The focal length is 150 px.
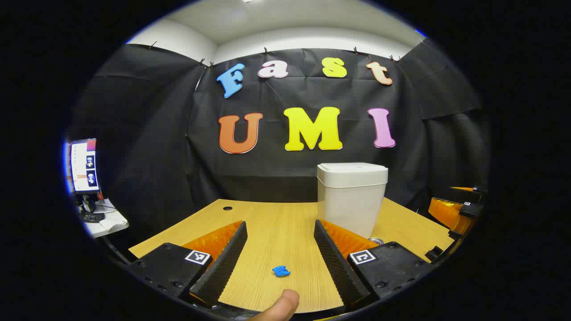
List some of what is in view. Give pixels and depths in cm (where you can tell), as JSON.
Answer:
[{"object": "crumpled paper", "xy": [280, 270], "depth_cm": 21.6}, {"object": "lit screen", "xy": [84, 166]}, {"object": "garbage bin", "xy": [351, 195], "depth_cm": 27.9}, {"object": "small white table", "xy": [107, 223]}]

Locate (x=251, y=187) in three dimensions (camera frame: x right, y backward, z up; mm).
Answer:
(-185, -786, -156)

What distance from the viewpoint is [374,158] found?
71.4 cm

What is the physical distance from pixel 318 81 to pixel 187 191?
45.97 inches

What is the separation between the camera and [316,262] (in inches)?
10.08

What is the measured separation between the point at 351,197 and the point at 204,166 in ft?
2.73

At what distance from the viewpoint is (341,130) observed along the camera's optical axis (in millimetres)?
737

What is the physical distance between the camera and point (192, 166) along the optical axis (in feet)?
2.56

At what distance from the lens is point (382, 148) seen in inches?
27.76

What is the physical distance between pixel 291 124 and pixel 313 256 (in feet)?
2.35

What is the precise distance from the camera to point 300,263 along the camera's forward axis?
0.26 m

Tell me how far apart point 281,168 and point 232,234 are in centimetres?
66.8

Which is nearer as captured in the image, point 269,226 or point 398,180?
point 269,226

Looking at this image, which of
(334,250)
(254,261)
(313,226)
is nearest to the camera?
(334,250)

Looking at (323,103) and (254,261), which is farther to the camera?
(323,103)

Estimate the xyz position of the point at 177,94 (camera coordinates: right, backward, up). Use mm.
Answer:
(-695, -628, 511)

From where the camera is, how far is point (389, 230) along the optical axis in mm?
324

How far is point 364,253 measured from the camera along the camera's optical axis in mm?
64
